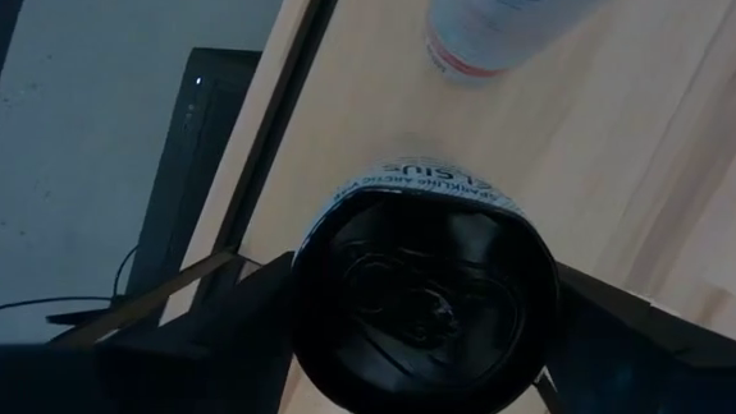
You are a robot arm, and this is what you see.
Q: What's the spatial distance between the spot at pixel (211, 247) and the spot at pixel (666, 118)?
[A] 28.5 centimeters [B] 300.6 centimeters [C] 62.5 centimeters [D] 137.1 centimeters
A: A
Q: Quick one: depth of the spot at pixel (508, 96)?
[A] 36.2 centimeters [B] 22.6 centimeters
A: B
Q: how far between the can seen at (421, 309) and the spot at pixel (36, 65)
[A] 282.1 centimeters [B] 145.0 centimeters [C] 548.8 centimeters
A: B
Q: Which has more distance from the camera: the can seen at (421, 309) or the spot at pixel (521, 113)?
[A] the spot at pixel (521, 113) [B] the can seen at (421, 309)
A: A
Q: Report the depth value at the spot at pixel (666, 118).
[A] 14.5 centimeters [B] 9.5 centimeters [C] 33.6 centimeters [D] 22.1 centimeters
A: D
